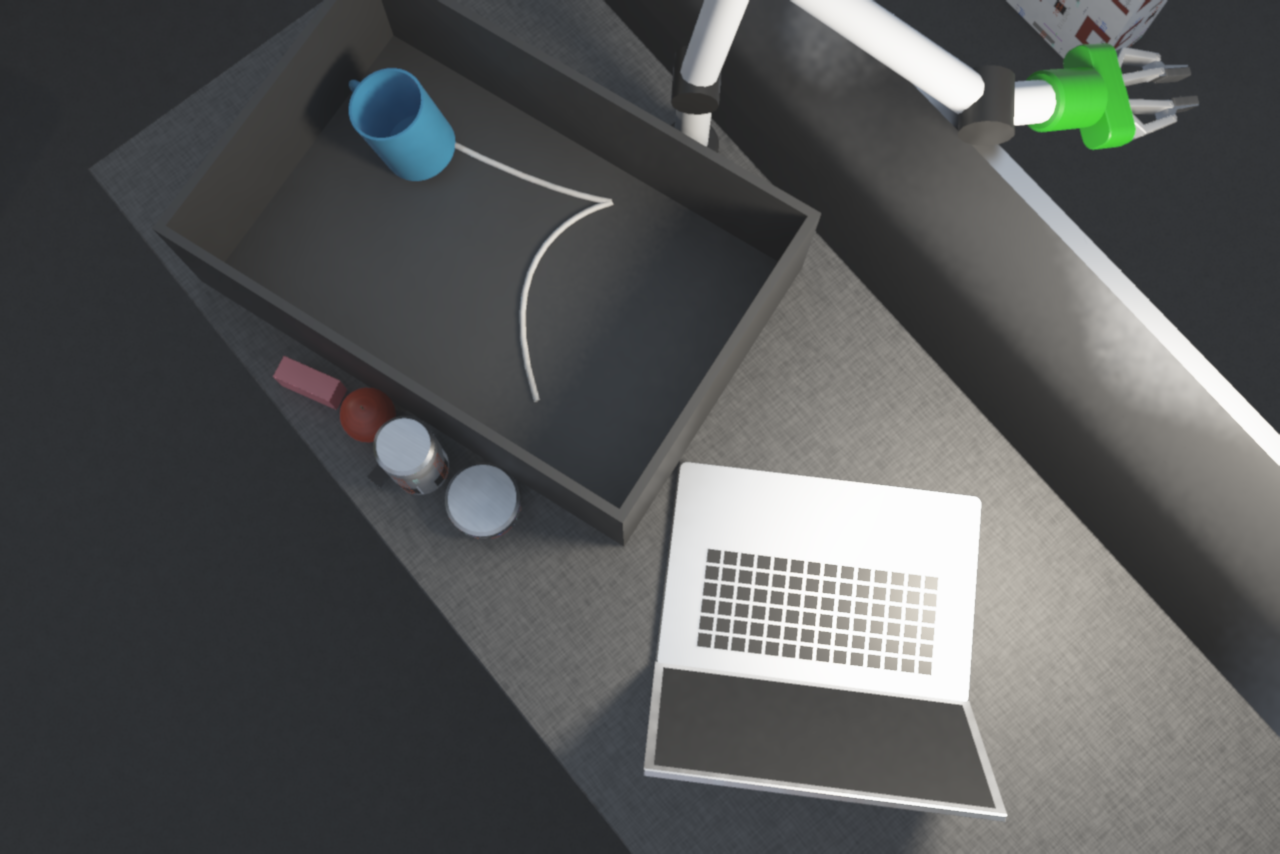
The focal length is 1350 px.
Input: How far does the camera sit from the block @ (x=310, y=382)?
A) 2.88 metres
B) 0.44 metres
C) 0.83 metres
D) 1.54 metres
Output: D
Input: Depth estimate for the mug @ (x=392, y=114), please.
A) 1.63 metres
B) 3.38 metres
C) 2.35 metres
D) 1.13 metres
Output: A
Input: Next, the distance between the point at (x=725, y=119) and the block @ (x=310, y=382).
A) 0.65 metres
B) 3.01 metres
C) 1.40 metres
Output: A
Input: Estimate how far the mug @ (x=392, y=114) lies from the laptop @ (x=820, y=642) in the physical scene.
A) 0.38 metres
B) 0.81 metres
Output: B
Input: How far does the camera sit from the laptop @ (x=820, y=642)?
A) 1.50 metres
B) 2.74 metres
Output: A
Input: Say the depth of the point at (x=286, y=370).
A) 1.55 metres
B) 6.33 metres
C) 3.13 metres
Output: A
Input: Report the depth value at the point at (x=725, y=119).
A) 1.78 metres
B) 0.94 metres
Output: A
